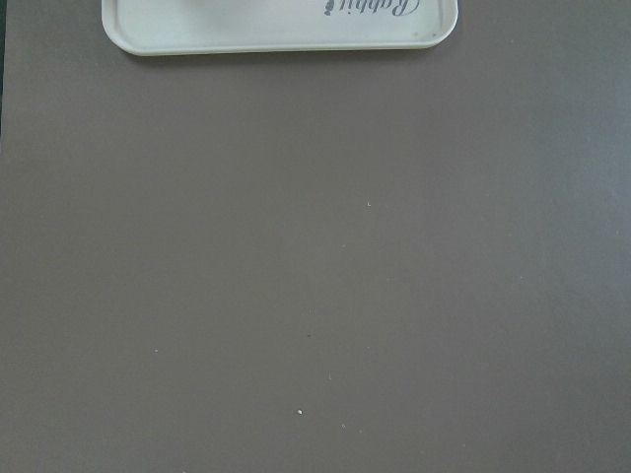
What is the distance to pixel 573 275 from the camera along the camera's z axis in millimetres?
397

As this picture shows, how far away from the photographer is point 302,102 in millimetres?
393

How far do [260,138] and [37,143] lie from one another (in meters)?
0.182

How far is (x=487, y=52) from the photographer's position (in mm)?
409

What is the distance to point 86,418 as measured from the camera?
35.9 cm

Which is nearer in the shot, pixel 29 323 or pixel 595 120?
pixel 29 323

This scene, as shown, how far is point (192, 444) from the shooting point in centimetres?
36.3

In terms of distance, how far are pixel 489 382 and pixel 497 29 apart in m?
0.311

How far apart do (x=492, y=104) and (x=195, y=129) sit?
25.9 cm

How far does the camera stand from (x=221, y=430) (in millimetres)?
365

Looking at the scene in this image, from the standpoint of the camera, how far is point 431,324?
1.261 feet

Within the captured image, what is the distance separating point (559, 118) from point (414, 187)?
0.485ft

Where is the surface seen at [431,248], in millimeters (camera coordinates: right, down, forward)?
(98, 8, 390)

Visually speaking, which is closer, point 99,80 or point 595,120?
point 99,80

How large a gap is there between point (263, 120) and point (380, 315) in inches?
7.54

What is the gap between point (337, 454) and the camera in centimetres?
37.0

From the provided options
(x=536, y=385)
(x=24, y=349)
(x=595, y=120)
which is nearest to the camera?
(x=24, y=349)

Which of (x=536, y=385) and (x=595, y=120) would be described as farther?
(x=595, y=120)

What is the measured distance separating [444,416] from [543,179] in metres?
0.221

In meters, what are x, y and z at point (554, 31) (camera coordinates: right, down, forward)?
(0.217, -0.190, 0.415)

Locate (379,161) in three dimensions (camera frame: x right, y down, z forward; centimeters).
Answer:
(5.4, -6.7, 39.3)

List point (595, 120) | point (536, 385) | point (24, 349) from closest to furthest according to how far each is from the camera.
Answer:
1. point (24, 349)
2. point (536, 385)
3. point (595, 120)

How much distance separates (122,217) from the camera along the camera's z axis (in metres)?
0.374
